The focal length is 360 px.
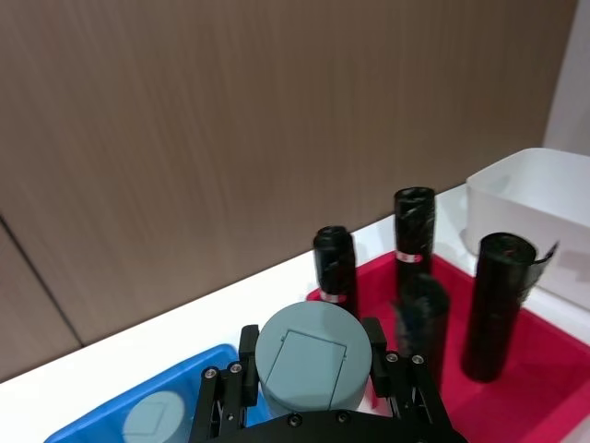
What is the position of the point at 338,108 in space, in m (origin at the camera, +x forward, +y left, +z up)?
(0.540, -0.062, 0.160)

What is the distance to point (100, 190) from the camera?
42.4 cm

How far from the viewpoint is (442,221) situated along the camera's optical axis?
2.123 ft

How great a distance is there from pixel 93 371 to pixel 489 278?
0.47 metres

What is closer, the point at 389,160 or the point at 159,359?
the point at 159,359

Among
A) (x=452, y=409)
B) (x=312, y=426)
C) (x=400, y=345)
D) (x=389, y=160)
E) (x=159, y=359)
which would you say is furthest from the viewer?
(x=389, y=160)

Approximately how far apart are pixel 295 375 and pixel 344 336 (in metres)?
0.03

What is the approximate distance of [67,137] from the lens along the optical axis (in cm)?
38.8

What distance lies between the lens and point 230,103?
458mm

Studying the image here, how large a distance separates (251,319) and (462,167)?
1.726ft

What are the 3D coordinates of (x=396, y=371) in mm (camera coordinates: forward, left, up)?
(154, -42, -66)

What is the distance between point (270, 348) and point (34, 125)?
36.4 centimetres

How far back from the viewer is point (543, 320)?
0.35 meters

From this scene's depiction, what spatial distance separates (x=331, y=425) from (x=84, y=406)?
0.41m

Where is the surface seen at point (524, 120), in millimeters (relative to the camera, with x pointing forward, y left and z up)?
(778, -491, 207)

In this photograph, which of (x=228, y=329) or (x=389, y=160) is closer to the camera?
(x=228, y=329)

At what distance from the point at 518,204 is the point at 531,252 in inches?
6.91

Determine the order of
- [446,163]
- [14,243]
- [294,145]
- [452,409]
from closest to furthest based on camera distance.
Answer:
[452,409] → [14,243] → [294,145] → [446,163]

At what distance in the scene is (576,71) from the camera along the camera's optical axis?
0.74 m

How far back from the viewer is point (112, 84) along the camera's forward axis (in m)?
0.39

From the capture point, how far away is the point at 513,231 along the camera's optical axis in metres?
0.47

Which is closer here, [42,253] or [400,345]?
[400,345]

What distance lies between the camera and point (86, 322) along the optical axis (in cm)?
48.0
